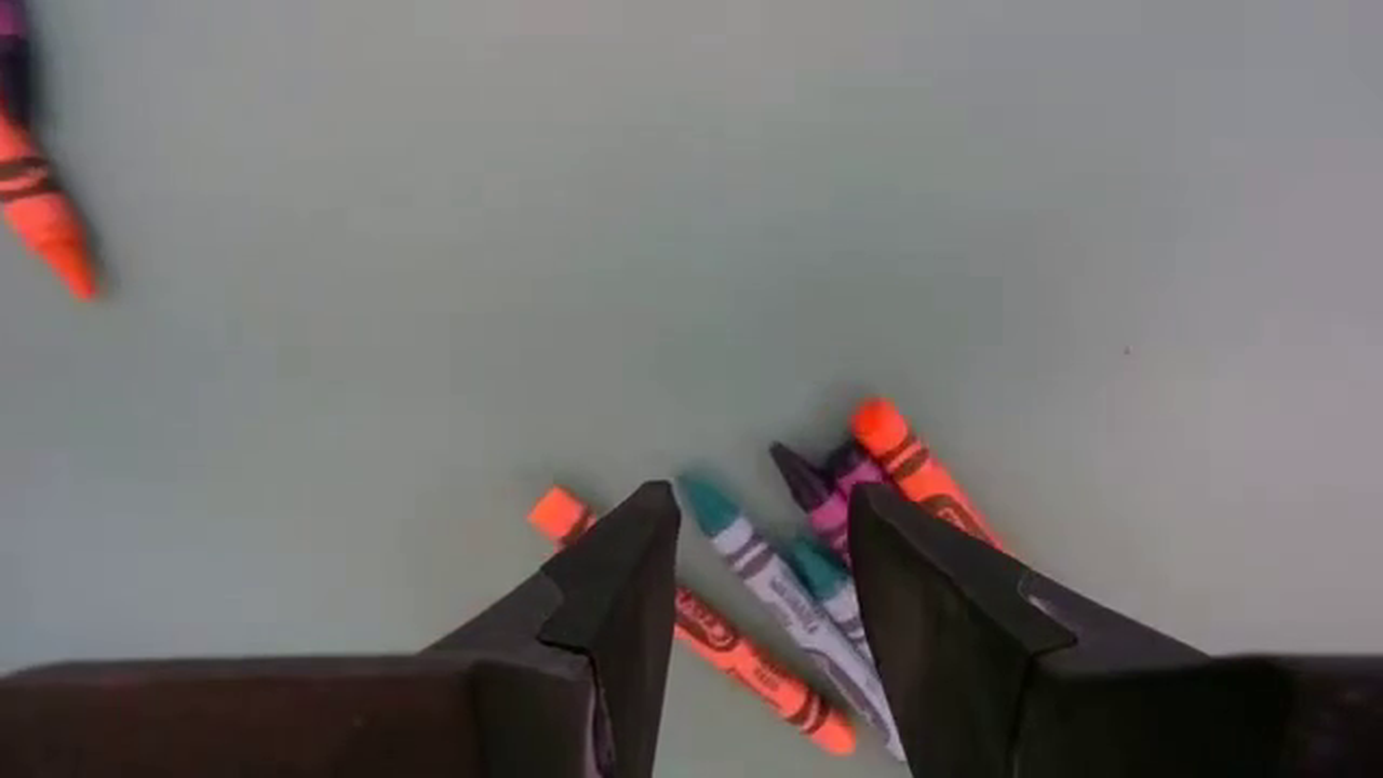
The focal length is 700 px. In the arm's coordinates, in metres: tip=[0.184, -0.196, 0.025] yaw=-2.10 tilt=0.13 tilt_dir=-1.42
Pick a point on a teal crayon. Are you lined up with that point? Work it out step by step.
Teal crayon: pixel (733, 543)
Going straight down, the gripper lands at: (743, 474)
Gap right in the image ≈ -0.001 m
Gap up in the image ≈ -0.014 m
Image right, in the arm's axes = (cos(yaw), sin(yaw)) = (cos(-2.10), sin(-2.10)) = (-0.505, -0.863)
Image up, in the arm's axes = (-sin(yaw), cos(yaw)) = (0.863, -0.505)
Move = gap right × image right + gap up × image up = -0.001 × (-0.505, -0.863) + (-0.014) × (0.863, -0.505) = (-0.012, 0.008) m
Goal = tip + move = (0.184, -0.196) + (-0.012, 0.008) = (0.172, -0.188) m
Distance to move = √((-0.012)² + 0.008²) = 0.014 m
Lined up (within 0.02 m)? 0.014 < 0.02, so yes
